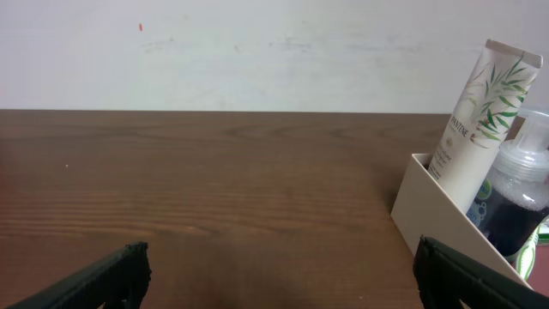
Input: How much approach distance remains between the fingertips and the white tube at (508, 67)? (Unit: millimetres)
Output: roughly 147 mm
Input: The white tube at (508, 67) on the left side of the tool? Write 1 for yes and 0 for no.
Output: 0
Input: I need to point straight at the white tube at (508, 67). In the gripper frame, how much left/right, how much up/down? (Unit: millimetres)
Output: 176 mm right and 40 mm up
